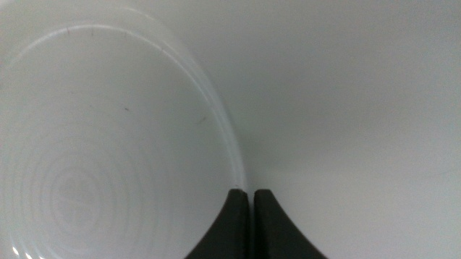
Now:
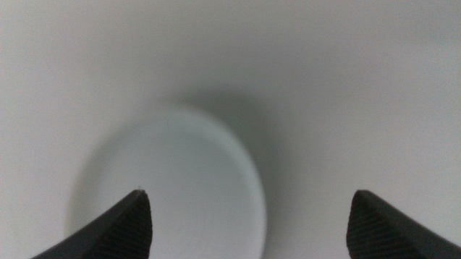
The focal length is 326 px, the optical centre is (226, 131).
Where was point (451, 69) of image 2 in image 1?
[411, 83]
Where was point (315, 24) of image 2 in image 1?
[269, 50]
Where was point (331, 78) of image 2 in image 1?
[290, 105]
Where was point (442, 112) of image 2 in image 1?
[407, 130]
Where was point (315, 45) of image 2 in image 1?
[271, 72]
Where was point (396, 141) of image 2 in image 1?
[362, 165]
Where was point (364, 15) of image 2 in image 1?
[316, 36]
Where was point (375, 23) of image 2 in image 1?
[328, 43]
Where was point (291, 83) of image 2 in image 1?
[251, 114]
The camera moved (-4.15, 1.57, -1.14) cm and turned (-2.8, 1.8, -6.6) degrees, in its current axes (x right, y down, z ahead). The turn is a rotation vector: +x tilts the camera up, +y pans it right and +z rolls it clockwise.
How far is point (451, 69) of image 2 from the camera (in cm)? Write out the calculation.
Same point in image 1: (411, 83)
Lens distortion: small
Corrected for the turn = (411, 83) rotated by (2.8, -1.8, 6.6) degrees = (404, 88)
Shift in x = 404 - 451 = -47 px
Pixels from centre = 404 - 226 = 178 px
Depth = (focal length * move right - pixels from centre * move ahead) / shift = (326 * (-4.15) - 178 * (-1.14)) / (-47) = (-1352.9 - (-202.92)) / (-47) = -1149.98 / (-47) = 24.5 cm
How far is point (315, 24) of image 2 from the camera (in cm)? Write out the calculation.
Same point in image 1: (269, 50)
Lens distortion: small
Corrected for the turn = (269, 50) rotated by (2.8, -1.8, 6.6) degrees = (269, 38)
Shift in x = 269 - 315 = -46 px
Pixels from centre = 269 - 226 = 43 px
Depth = (focal length * move right - pixels from centre * move ahead) / shift = (326 * (-4.15) - 43 * (-1.14)) / (-46) = (-1352.9 - (-49.02)) / (-46) = -1303.88 / (-46) = 28.3 cm
